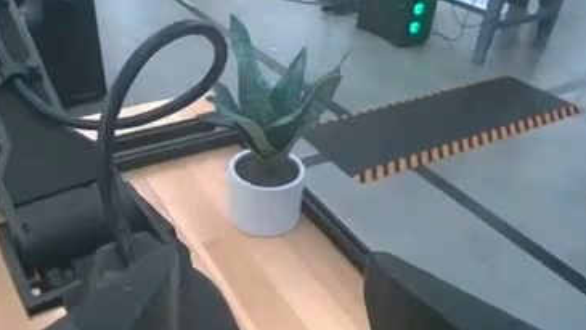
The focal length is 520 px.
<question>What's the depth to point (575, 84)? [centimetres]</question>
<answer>Around 338.8 centimetres</answer>
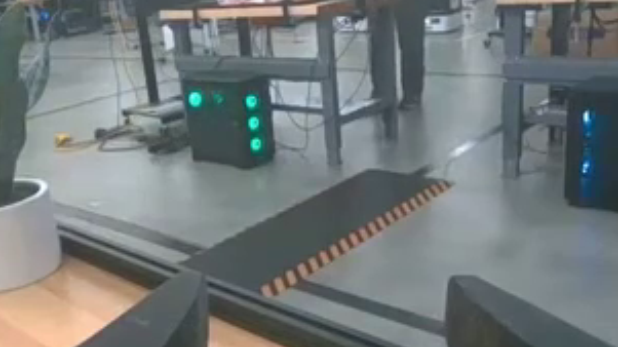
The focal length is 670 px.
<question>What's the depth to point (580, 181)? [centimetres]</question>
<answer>Around 291.1 centimetres</answer>
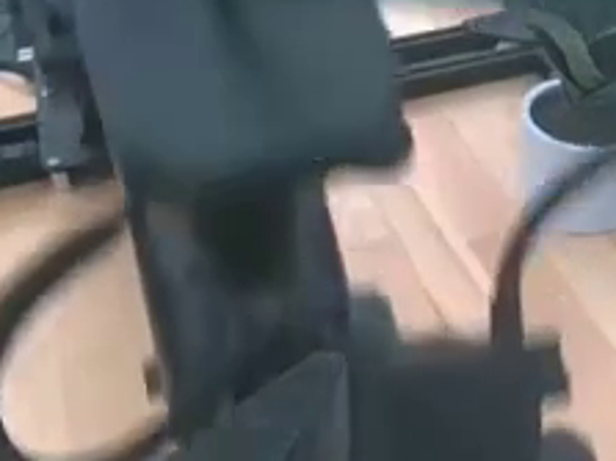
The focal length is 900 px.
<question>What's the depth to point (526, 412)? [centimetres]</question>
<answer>Around 19.3 centimetres</answer>
